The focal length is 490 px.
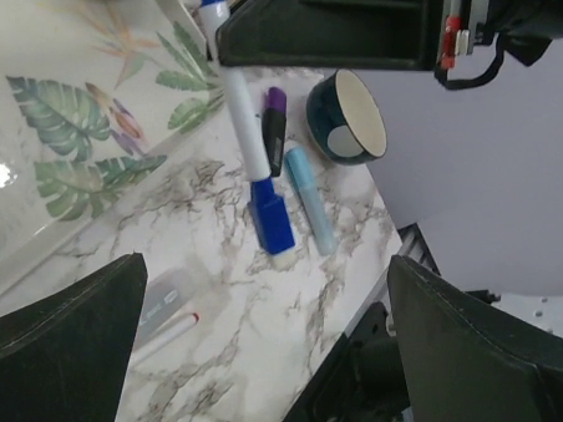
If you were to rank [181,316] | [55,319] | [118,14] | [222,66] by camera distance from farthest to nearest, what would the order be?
[118,14]
[181,316]
[222,66]
[55,319]

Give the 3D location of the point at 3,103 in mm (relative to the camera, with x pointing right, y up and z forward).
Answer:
(-161, 62, 281)

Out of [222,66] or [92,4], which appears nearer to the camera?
[222,66]

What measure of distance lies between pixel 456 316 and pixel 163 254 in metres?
0.281

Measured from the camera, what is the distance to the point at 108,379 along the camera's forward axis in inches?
4.84

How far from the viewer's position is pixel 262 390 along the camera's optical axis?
0.384 m

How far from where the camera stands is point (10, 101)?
28.5cm

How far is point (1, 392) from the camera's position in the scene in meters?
0.078

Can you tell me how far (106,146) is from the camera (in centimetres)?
33.2

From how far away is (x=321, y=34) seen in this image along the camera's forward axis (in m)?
0.182

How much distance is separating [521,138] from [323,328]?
376mm

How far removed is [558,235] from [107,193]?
59.0 centimetres

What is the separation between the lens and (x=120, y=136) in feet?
1.133

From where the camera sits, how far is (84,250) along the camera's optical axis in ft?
0.990

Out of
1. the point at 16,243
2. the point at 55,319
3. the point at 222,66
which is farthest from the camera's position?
the point at 16,243

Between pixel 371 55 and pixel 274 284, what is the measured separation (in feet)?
0.924

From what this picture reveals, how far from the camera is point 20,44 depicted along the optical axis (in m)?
0.303

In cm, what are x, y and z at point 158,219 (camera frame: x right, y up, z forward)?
(-8.9, -0.6, 35.7)

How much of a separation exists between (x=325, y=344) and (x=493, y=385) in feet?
1.339

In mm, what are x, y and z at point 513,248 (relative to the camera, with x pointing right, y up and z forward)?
(329, -53, 684)

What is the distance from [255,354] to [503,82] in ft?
1.543

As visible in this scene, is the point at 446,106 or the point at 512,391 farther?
the point at 446,106
